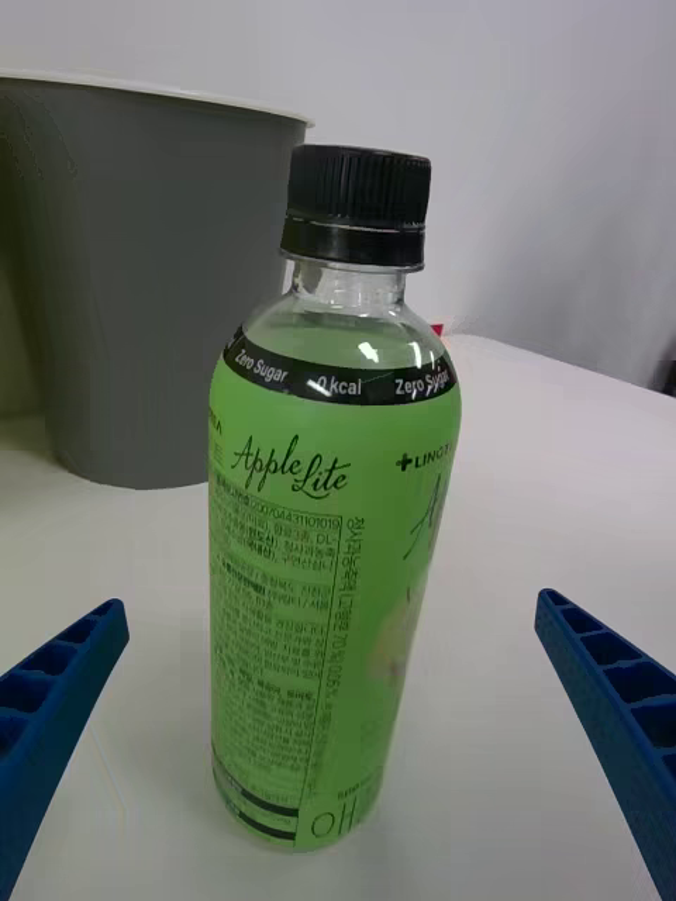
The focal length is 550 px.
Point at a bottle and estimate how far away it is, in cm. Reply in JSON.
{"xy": [331, 521], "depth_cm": 12.0}
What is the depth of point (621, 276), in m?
1.072
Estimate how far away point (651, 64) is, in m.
0.865
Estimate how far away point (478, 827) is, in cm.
19.0
